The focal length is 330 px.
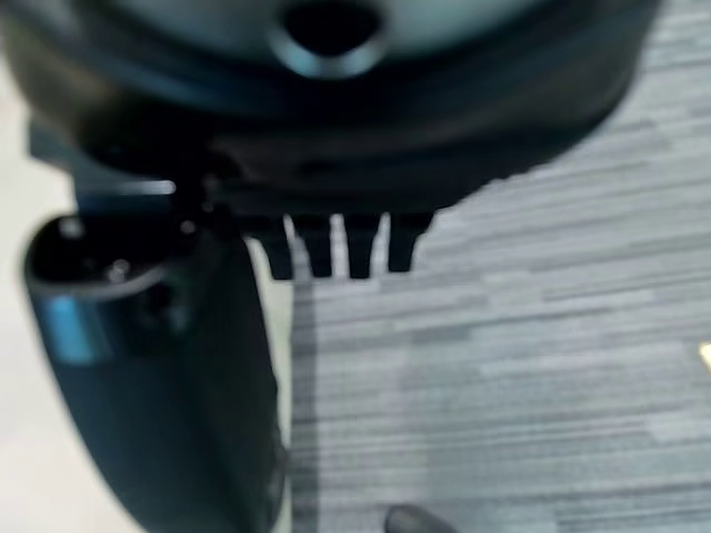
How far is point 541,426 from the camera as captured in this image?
21.20 inches

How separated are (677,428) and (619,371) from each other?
103 mm

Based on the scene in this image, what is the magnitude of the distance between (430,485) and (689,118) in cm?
97.9

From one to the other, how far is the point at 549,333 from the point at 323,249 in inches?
24.46

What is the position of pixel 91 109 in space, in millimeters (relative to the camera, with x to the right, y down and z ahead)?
(-37, -24, 47)

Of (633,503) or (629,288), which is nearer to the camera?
(633,503)

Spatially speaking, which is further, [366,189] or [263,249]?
[263,249]

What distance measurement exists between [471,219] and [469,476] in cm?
50.4

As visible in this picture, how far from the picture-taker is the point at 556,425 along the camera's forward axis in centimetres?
53.5

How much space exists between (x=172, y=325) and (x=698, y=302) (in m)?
0.814

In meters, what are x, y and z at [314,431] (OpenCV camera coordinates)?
(-0.071, 0.280, 0.609)

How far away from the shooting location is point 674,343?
0.554 m

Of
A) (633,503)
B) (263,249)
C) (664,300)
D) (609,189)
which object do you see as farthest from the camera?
(609,189)

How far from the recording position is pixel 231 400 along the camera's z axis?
0.265 ft

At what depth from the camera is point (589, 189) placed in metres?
0.726

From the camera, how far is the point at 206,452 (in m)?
0.080

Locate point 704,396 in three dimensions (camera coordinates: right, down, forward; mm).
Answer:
(542, 185, 509)

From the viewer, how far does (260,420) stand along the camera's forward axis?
9.4 centimetres

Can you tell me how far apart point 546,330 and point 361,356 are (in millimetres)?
341

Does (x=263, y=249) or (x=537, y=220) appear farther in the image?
(x=537, y=220)

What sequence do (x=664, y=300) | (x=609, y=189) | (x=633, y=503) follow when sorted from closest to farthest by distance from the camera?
(x=633, y=503) → (x=664, y=300) → (x=609, y=189)

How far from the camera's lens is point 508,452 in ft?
1.743

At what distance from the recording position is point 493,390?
0.578 meters
